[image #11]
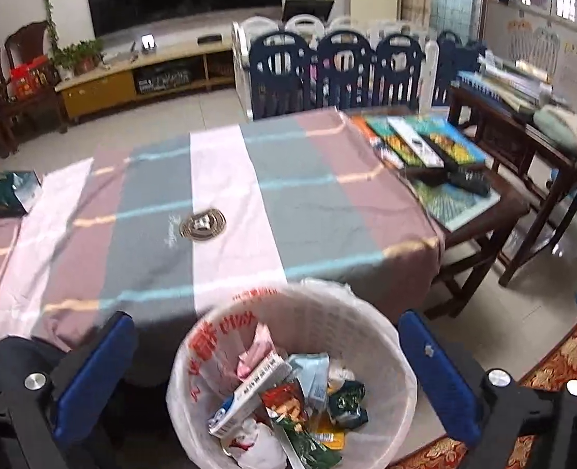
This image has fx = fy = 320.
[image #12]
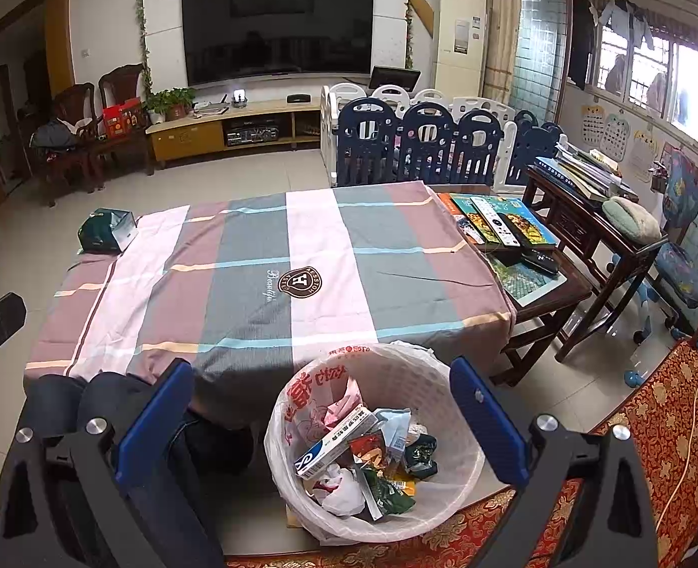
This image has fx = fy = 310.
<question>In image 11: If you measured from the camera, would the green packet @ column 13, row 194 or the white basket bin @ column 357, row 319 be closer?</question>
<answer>white basket bin</answer>
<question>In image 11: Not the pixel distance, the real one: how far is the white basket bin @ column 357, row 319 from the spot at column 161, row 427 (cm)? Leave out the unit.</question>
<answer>50.5</answer>
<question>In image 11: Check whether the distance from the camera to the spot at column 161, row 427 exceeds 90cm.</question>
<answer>no</answer>
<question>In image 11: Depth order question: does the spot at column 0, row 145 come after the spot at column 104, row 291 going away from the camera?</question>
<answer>yes</answer>
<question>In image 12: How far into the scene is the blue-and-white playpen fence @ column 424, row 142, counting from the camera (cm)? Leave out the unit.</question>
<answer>170.0</answer>
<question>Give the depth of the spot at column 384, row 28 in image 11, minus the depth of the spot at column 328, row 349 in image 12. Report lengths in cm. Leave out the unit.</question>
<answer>173.5</answer>
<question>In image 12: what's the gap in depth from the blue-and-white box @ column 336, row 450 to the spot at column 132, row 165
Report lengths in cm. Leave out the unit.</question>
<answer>188.6</answer>
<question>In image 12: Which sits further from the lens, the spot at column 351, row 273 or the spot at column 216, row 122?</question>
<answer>spot at column 216, row 122</answer>
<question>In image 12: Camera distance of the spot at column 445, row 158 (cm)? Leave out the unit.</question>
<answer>179.8</answer>
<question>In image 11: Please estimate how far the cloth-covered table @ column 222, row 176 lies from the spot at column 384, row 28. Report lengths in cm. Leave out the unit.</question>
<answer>244.0</answer>
